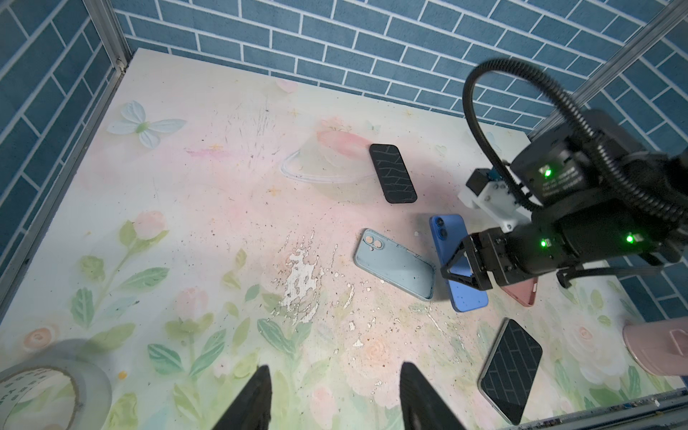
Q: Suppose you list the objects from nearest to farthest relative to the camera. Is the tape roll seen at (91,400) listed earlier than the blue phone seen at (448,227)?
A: Yes
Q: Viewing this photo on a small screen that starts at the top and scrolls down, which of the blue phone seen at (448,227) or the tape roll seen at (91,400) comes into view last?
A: The tape roll
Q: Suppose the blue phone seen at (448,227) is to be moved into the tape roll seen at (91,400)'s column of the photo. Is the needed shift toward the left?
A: Yes
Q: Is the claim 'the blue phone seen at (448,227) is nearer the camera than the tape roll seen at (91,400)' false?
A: Yes
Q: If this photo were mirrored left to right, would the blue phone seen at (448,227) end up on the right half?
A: No
